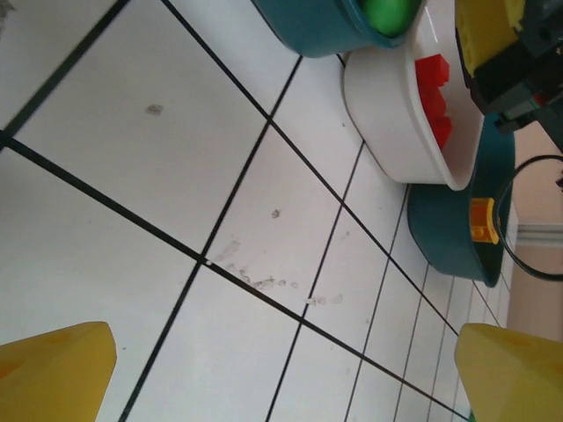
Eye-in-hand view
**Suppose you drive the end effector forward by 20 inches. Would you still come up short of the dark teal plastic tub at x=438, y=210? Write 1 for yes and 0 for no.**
0

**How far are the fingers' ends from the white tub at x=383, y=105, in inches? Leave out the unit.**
8.5

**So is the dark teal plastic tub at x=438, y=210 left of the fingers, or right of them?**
right

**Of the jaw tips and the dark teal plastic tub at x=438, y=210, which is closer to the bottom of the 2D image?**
the jaw tips

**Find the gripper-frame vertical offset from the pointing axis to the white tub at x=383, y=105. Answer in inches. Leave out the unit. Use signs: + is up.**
1.1

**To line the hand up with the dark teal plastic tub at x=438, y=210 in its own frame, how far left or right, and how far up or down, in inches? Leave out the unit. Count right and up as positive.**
(6.2, -3.1)

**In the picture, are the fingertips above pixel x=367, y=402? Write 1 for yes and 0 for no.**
1

